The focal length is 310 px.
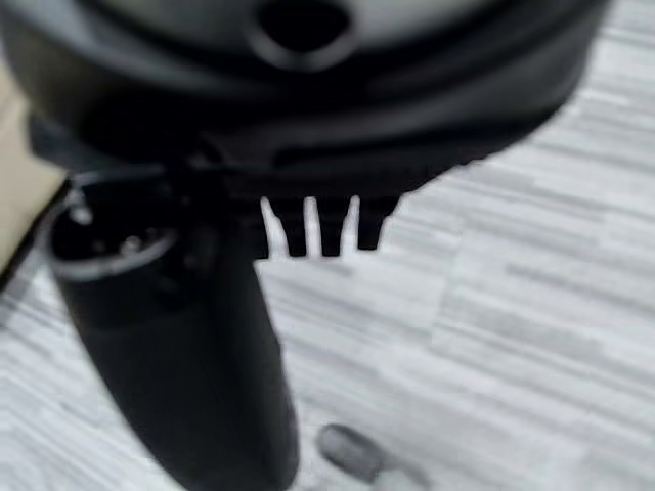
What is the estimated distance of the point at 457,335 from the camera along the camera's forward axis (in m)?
0.592

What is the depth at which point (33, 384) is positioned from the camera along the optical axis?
721mm

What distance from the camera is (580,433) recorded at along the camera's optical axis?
52.0 cm

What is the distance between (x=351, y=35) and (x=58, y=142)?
5.5 cm

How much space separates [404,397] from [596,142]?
0.704m

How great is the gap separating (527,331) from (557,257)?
0.169 m

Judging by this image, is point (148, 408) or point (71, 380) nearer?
point (148, 408)

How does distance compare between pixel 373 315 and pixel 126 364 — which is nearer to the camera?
pixel 126 364

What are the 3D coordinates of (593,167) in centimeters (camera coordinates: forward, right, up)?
(67.2, 58.3, 20.0)

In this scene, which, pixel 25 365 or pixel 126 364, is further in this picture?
pixel 25 365

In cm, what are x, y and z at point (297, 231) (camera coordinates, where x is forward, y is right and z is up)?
(13.3, -1.3, 1.1)

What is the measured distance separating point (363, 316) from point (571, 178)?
0.545 meters

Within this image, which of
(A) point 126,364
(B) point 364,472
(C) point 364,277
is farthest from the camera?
(C) point 364,277

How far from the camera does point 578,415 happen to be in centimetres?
52.8

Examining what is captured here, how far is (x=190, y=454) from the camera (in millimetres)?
80

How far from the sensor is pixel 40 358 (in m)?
0.739

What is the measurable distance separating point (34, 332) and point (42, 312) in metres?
0.052

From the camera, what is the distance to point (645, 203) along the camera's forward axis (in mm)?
634

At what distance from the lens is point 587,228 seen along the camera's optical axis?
24.84 inches

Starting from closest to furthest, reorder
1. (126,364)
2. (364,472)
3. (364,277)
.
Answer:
(126,364), (364,472), (364,277)

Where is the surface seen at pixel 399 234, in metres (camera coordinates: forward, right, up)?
(0.672, 0.159, 0.051)

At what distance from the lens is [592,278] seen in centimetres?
59.8

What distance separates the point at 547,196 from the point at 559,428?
1.477 ft
